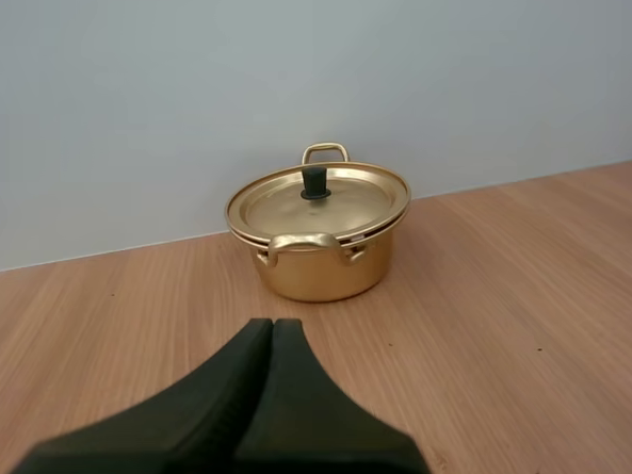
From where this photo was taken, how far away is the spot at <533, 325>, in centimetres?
31.5

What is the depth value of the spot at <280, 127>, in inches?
18.0

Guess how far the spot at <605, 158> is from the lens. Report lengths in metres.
0.553

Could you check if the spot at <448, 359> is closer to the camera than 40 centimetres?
yes

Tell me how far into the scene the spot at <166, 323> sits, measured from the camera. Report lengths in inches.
14.4

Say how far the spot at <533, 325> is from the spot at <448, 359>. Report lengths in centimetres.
7.7

